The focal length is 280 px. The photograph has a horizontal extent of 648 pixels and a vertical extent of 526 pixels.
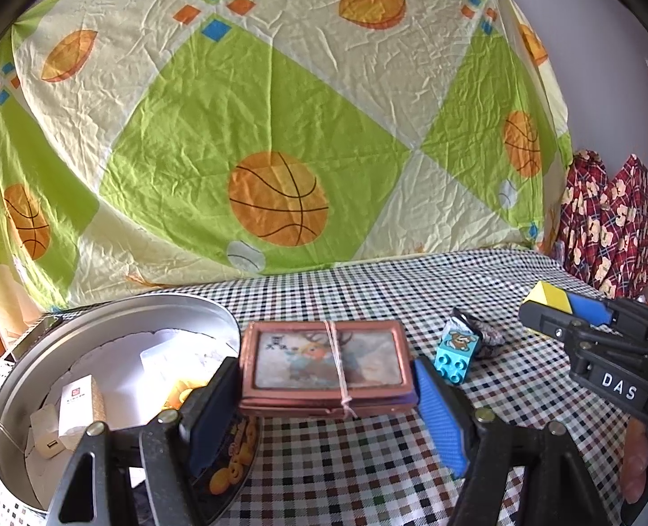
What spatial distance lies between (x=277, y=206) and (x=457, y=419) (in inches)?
15.45

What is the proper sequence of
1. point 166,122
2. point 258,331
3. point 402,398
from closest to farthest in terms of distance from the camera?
point 402,398
point 258,331
point 166,122

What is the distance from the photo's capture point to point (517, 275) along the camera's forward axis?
0.42 meters

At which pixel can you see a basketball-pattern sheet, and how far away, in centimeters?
(280, 162), 39.3 centimeters

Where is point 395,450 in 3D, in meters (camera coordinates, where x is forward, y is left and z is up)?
(0.152, -0.050, -0.129)

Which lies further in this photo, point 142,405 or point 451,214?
point 451,214

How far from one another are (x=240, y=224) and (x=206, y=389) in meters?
0.36

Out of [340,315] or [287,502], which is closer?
[287,502]

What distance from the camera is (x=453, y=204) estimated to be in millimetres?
484

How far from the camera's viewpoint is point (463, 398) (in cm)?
7.7

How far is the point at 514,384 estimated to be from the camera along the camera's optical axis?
0.19 metres

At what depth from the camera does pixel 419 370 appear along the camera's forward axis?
0.328 feet

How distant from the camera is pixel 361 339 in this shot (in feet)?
0.37

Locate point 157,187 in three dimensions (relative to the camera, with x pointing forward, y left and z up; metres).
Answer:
(0.358, 0.257, 0.122)

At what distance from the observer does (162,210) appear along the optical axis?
377 millimetres

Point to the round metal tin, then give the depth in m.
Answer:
[110,310], 0.250 m

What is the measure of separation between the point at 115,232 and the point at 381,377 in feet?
1.57

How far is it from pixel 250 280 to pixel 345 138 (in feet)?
0.92

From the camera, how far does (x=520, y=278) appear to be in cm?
40.9
